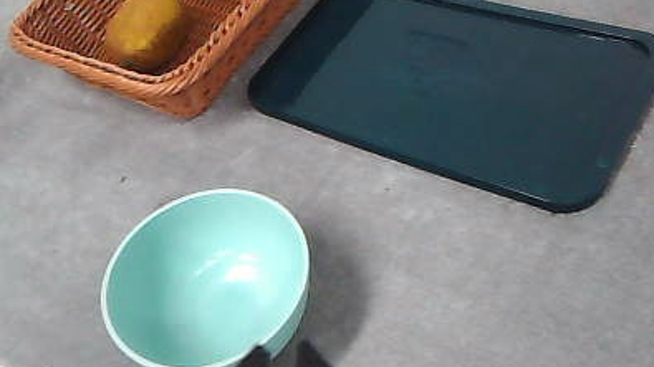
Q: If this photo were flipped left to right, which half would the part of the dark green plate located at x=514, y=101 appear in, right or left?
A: Left.
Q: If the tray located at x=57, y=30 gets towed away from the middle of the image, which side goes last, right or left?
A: Right.
